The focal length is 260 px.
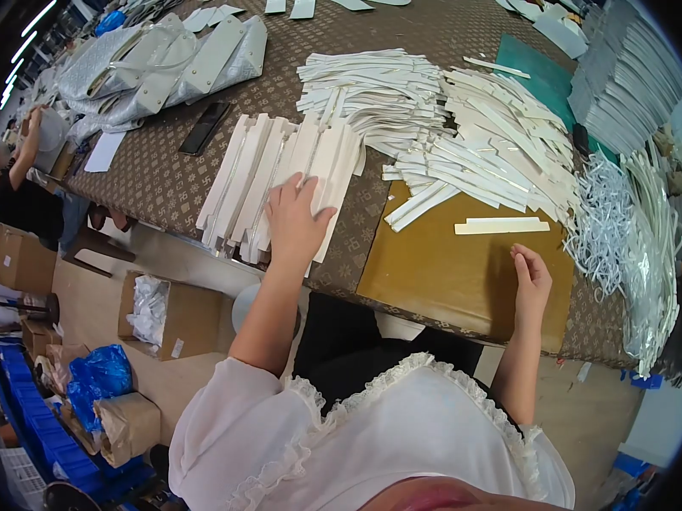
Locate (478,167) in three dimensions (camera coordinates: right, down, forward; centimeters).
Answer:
(26.8, -16.9, 43.4)

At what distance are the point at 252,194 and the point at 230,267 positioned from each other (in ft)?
3.192

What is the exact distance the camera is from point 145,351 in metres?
0.801

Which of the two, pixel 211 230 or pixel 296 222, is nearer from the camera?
pixel 296 222

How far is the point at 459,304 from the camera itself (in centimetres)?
39.7

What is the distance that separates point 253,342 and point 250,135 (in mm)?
346

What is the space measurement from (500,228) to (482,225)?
1.55 inches

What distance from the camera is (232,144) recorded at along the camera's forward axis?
1.391 feet

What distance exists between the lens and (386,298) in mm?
414

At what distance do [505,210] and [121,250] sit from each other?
7.016 feet

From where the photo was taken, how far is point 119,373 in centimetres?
113.5

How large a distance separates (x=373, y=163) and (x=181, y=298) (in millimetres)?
876

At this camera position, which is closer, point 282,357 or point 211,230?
point 282,357

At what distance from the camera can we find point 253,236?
410mm

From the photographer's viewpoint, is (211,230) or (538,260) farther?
(211,230)

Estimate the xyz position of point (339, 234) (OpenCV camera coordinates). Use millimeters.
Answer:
(-2, -36, 445)

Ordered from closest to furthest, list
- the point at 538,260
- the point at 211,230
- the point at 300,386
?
the point at 300,386 → the point at 538,260 → the point at 211,230

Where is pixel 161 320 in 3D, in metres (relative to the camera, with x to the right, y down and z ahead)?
(-0.744, 0.277, 0.882)

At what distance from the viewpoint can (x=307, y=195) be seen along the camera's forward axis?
1.179 feet

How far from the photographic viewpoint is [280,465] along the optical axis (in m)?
0.134

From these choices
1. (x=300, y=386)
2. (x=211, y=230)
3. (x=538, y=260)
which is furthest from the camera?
(x=211, y=230)

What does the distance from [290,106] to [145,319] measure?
3.358 feet

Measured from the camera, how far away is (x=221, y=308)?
1.223 metres
